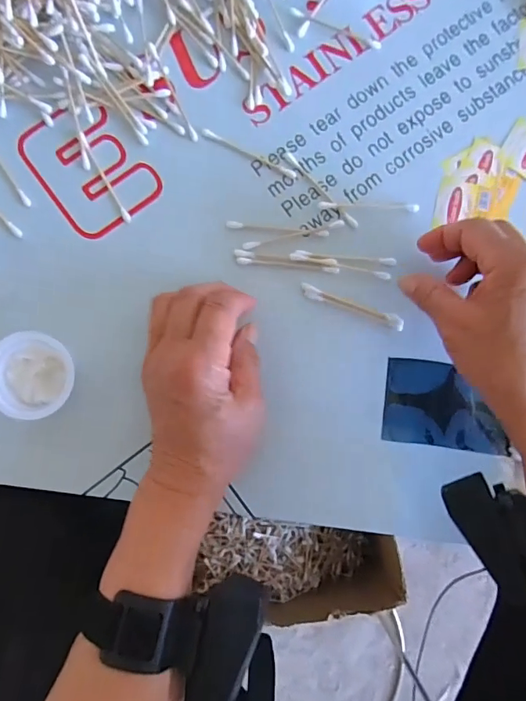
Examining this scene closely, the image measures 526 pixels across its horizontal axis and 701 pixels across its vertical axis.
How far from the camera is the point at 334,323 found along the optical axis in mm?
336

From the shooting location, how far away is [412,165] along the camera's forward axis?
347mm

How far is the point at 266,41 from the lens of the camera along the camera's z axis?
341 millimetres

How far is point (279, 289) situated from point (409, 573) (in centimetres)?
67.3

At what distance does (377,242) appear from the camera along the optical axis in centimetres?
34.2

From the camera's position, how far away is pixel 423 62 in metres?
0.352

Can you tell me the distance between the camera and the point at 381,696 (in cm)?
75.9

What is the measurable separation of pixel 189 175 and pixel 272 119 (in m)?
0.074

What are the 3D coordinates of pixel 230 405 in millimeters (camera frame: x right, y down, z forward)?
(-18, 31, 266)

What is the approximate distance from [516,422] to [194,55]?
326 millimetres

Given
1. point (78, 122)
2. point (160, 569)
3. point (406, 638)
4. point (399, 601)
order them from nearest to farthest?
point (160, 569) → point (78, 122) → point (399, 601) → point (406, 638)

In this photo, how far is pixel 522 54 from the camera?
1.168 ft

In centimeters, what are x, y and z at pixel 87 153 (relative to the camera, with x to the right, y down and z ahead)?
(-12.4, -13.9, 33.1)

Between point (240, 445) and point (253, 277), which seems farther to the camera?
point (253, 277)

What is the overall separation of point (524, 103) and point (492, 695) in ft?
1.416

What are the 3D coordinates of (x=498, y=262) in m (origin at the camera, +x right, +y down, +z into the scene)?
(0.131, -0.049, 0.262)

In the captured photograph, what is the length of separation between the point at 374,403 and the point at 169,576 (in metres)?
0.176

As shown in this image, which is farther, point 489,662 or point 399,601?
point 399,601

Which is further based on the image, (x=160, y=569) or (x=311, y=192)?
(x=311, y=192)

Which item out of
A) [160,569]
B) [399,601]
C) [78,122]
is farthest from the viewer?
[399,601]

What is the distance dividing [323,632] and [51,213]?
752 millimetres

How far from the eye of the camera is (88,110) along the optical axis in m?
0.329

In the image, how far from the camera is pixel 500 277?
0.259 meters
